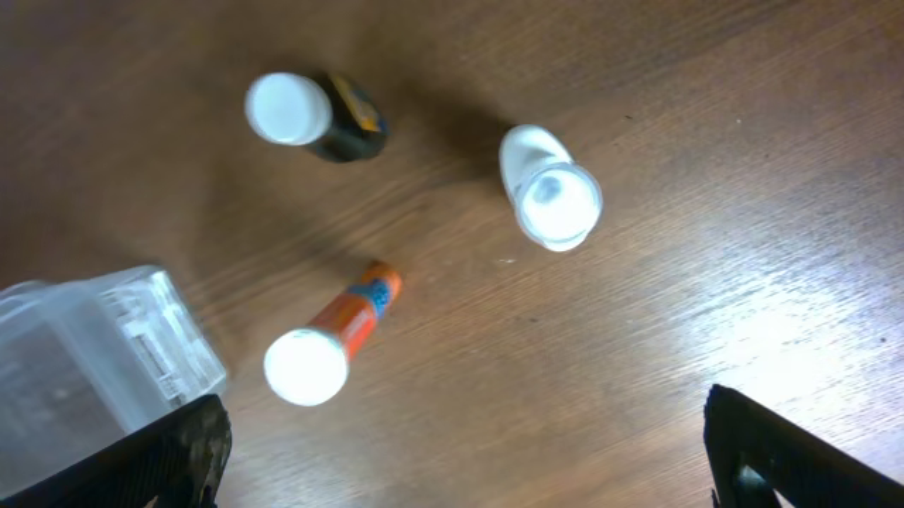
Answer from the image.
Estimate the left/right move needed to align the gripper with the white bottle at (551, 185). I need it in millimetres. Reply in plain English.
The lateral move that lines the hand up with the white bottle at (551, 185) is 36 mm to the right.
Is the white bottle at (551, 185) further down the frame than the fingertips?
No.
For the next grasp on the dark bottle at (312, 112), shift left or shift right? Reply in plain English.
For alignment with the dark bottle at (312, 112), the direction of travel is left.
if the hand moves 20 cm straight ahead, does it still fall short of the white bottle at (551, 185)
No
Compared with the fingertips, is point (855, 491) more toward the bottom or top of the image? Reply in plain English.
Point (855, 491) is closer to the bottom edge than the fingertips.
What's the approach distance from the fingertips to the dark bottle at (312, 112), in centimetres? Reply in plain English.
The gripper's remaining advance to be level with the dark bottle at (312, 112) is 13.4 cm.
